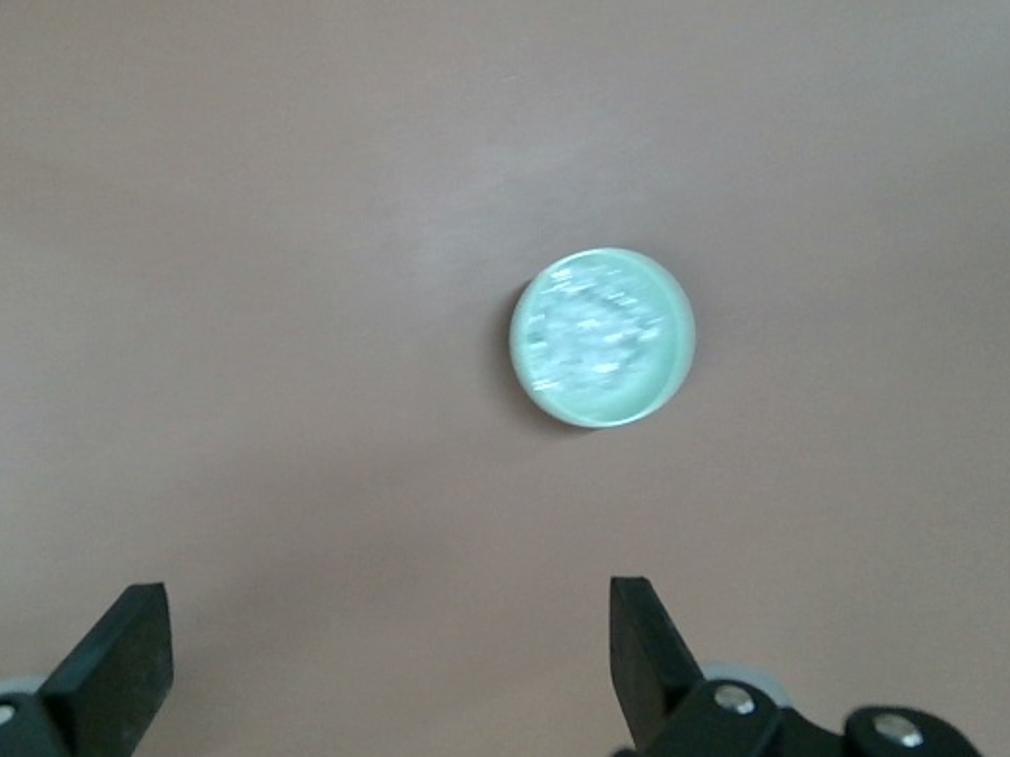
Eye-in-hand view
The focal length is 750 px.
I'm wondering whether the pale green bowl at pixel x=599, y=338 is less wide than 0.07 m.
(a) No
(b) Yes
(a) No
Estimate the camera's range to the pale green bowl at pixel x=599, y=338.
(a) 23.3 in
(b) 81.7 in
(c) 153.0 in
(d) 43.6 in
(a) 23.3 in
